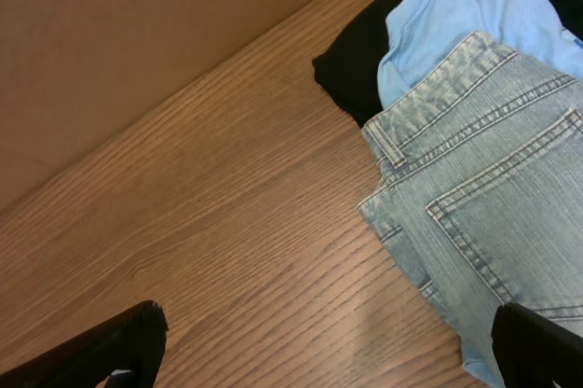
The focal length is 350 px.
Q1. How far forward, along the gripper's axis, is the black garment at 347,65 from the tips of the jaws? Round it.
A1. about 0.29 m

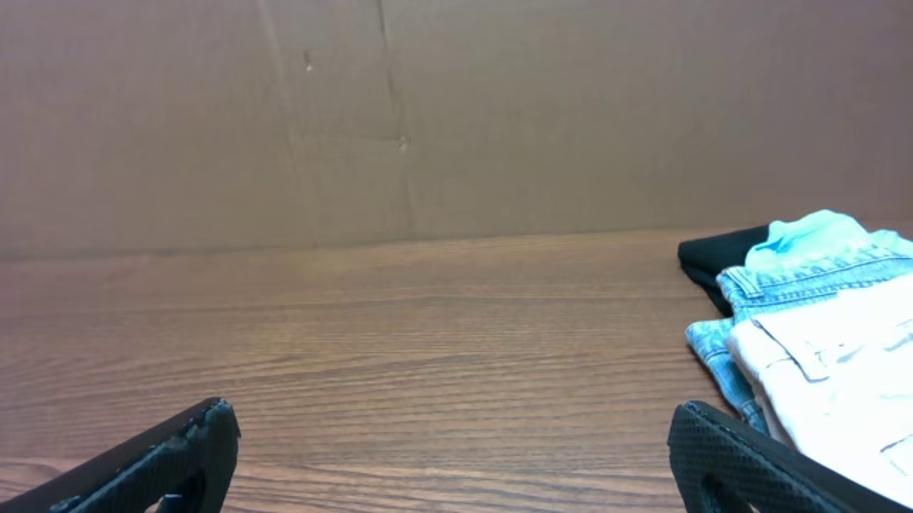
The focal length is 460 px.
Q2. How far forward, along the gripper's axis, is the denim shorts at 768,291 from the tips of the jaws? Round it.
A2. about 0.25 m

